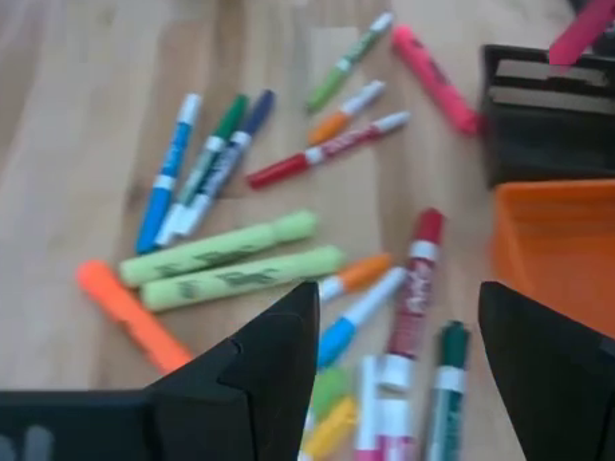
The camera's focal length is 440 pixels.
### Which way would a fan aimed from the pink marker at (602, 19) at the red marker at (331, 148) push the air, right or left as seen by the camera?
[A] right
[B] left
[B]

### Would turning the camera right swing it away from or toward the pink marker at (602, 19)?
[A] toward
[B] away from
[A]

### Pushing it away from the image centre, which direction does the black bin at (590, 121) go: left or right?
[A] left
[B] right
[B]

